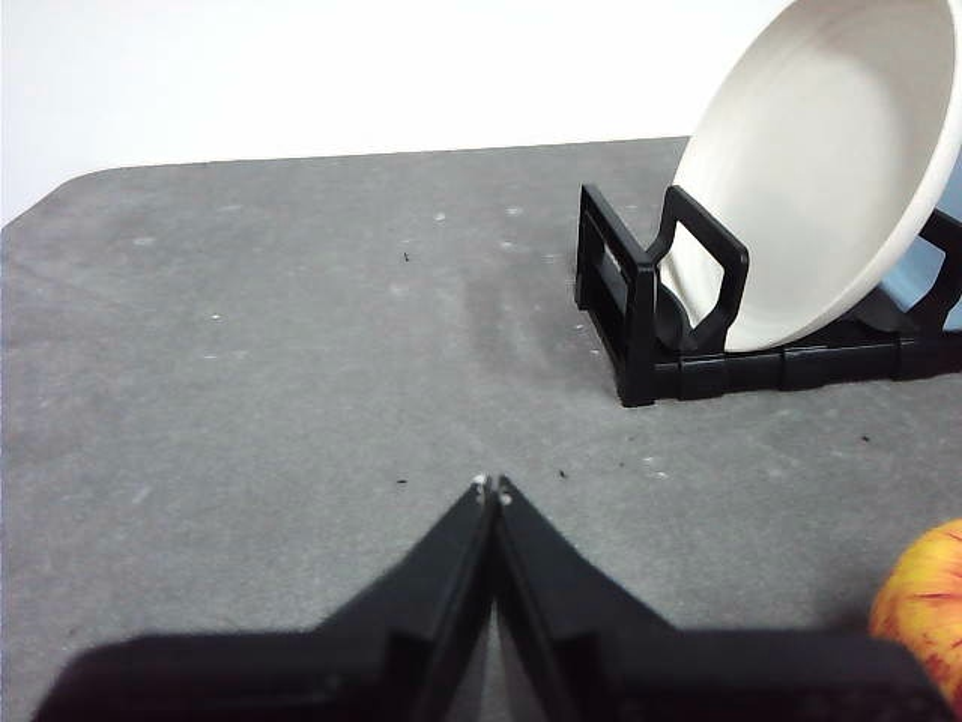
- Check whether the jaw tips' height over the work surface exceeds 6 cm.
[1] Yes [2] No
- [1]
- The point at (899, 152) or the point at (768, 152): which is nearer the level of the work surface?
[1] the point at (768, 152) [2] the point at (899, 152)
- [1]
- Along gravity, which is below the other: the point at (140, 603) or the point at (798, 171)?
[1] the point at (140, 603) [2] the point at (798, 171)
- [1]
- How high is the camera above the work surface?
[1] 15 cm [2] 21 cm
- [2]
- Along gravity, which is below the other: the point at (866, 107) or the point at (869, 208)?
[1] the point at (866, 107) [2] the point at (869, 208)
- [2]
